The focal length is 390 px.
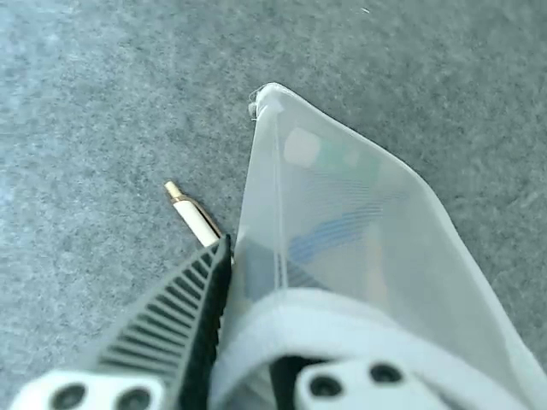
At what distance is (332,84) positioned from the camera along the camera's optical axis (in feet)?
0.839

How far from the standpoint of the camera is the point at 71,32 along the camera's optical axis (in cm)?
23.7

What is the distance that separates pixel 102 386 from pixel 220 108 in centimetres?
20.2

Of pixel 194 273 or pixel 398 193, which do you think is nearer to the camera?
pixel 194 273

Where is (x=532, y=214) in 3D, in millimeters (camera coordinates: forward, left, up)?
(270, -181, -5)

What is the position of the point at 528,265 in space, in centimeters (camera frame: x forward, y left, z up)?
(27.1, -17.9, -4.0)

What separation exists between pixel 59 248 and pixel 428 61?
0.269 metres

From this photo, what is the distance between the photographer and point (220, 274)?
11.8 cm

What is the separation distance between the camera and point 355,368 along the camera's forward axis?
0.072 metres

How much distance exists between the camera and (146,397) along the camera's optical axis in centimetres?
7.0

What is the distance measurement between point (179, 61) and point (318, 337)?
212mm

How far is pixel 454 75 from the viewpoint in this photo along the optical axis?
264 mm

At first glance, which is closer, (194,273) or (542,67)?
(194,273)

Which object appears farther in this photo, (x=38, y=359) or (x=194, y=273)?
(x=38, y=359)

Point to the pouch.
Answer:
(342, 214)

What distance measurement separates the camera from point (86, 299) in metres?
0.240

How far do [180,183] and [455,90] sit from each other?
0.640 feet

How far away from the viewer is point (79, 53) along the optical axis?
0.237 meters
